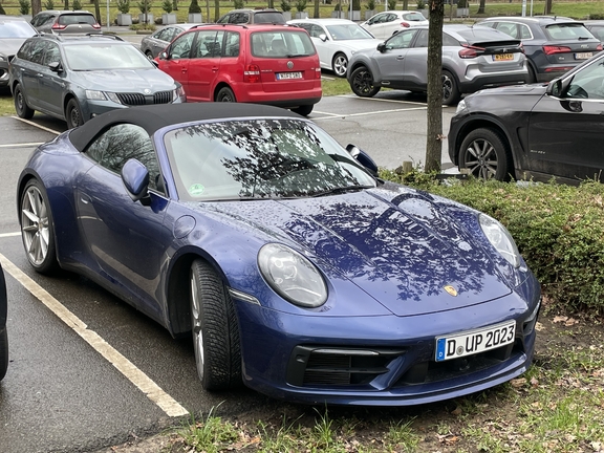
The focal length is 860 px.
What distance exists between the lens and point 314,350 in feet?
12.9

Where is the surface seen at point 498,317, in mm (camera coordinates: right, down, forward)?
(948, 437, 4158)

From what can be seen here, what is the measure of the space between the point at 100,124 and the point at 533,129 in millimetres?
4458

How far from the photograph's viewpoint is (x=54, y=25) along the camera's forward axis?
2925 cm

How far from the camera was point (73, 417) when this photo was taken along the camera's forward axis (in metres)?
4.22

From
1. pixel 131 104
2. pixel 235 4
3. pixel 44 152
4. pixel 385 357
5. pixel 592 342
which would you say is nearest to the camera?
pixel 385 357

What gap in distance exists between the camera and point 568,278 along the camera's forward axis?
5.62 m

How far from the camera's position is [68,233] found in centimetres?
597

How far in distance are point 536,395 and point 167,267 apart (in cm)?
207

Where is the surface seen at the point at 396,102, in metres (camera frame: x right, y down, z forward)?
(2.03, -2.66, 18.43)

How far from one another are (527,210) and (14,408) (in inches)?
144

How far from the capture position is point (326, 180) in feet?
17.4

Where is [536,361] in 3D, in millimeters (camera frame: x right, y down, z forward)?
(1339, 770, 4931)

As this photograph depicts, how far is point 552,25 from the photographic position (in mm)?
18600

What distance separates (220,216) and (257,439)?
125 centimetres

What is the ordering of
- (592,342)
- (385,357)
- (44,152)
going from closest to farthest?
1. (385,357)
2. (592,342)
3. (44,152)

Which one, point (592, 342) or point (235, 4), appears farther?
point (235, 4)

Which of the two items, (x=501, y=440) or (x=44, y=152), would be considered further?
(x=44, y=152)

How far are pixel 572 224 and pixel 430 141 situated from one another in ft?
9.88

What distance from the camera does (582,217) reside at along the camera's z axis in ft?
19.1

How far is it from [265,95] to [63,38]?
3.65 meters

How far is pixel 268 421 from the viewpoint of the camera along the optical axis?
4.21 metres

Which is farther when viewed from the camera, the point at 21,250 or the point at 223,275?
the point at 21,250
